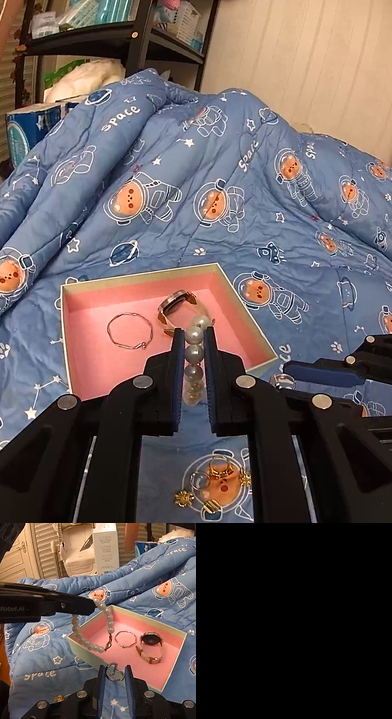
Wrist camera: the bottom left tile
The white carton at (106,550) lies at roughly 56 cm from the camera.
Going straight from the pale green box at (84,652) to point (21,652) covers 18 cm.
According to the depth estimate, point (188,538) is 34 cm from the camera.
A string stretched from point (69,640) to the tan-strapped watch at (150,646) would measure 17 cm.
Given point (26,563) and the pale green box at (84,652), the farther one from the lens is point (26,563).
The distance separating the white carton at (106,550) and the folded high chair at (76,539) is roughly 87 cm.
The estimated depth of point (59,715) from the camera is 6 cm.
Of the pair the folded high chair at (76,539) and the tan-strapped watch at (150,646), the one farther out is the folded high chair.
